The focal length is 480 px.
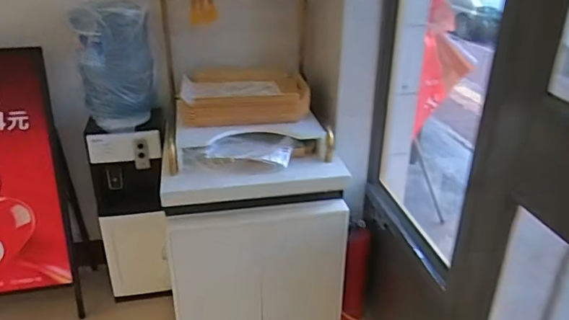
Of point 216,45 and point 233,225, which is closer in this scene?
point 233,225

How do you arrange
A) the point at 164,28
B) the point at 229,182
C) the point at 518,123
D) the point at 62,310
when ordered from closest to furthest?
1. the point at 518,123
2. the point at 229,182
3. the point at 164,28
4. the point at 62,310

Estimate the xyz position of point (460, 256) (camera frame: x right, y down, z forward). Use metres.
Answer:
(0.417, 0.230, 1.129)

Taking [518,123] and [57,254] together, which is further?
[57,254]

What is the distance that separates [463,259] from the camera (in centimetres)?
111.2

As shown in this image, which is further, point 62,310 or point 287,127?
point 62,310

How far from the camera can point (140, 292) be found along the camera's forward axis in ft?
6.110

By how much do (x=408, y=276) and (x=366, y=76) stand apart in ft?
2.207

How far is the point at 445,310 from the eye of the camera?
120.7cm

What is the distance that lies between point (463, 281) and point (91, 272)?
1531 millimetres

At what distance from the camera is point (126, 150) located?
5.431 feet

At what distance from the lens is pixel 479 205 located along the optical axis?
1.022 metres

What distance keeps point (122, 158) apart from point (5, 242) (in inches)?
21.06

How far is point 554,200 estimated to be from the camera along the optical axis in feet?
2.752

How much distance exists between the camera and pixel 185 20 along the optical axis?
169.3cm

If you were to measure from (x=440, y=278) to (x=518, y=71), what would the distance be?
2.090ft

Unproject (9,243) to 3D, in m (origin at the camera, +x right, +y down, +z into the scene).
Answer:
(-0.993, 0.301, 1.720)

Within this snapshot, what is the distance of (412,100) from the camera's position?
163.3 cm

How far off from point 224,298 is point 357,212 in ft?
1.867

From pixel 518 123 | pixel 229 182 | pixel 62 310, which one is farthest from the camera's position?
pixel 62 310

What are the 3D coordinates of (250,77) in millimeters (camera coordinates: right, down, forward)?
(-130, -313, 1804)

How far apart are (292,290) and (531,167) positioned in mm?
981

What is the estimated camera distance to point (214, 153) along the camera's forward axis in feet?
5.011
